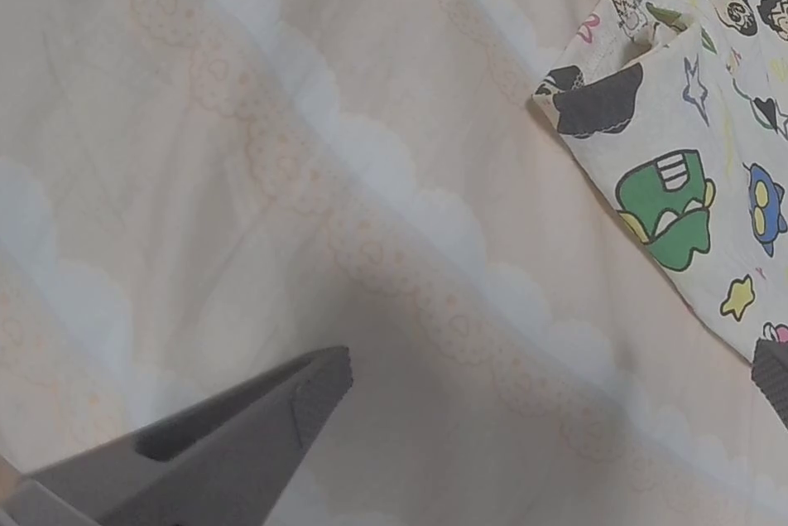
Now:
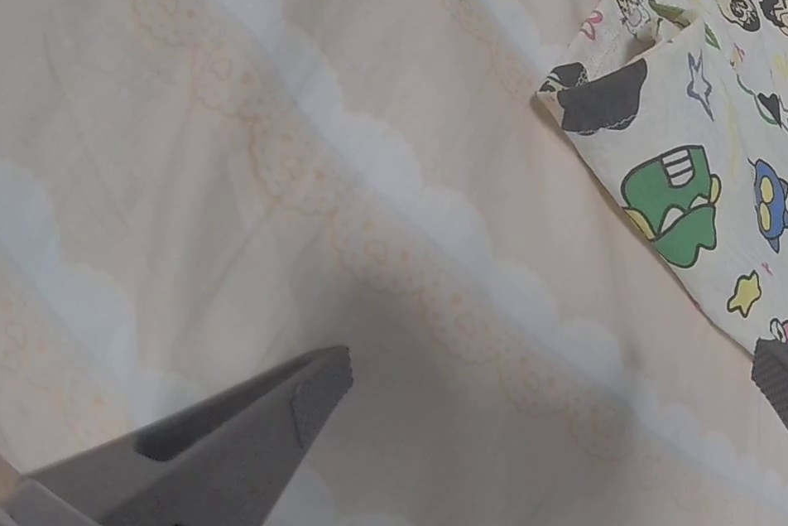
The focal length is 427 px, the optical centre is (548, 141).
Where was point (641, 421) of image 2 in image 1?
[633, 423]
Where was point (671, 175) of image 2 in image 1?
[666, 179]
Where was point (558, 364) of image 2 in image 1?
[550, 366]
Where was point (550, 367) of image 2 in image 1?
[543, 368]
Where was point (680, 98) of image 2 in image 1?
[676, 103]
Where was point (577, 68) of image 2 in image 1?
[573, 71]
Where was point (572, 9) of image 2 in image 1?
[569, 12]
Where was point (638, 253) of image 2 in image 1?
[632, 256]
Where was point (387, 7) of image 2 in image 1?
[385, 8]
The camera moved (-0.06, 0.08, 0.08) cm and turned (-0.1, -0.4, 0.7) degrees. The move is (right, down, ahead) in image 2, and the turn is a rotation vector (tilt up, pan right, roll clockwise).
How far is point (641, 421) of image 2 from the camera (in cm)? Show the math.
Match in image 1: (633, 423)
Lens distortion: too large to triangulate
Estimated depth ≈ 12.9 cm
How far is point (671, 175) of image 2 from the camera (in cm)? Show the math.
Match in image 1: (666, 179)
Lens distortion: small
Without the rotation = (666, 179) rotated by (0.1, 0.4, -0.7) degrees = (670, 177)
Parallax in y = 177 - 175 = 2 px, too small to triangulate
Estimated depth ≈ 14.7 cm
